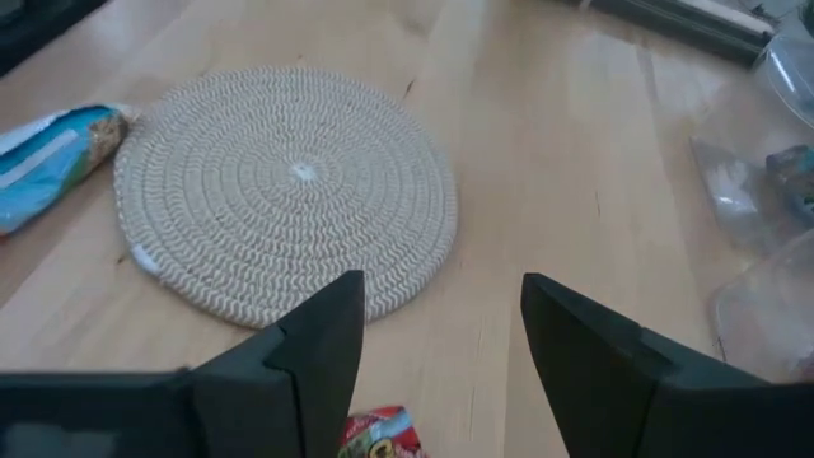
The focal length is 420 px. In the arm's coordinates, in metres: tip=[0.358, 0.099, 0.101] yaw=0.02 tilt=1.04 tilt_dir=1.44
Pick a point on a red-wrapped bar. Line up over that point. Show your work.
Red-wrapped bar: pixel (378, 434)
Going straight down, the gripper lands at: (373, 408)
Gap right in the image ≈ 0.000 m
Gap up in the image ≈ -0.015 m
Image right, in the arm's axes = (cos(yaw), sin(yaw)) = (cos(0.02), sin(0.02)) = (1.000, 0.020)
Image up, in the arm's axes = (-sin(yaw), cos(yaw)) = (-0.020, 1.000)
Move = gap right · image right + gap up · image up = 0.000 · (1.000, 0.020) + (-0.015) · (-0.020, 1.000) = (0.000, -0.015) m
New position = tip + move = (0.358, 0.099) + (0.000, -0.015) = (0.358, 0.084) m
Length of the move = √(0.000² + (-0.015)²) = 0.015 m
Lined up before the move (within 0.02 m)? 0.015 < 0.02, so yes
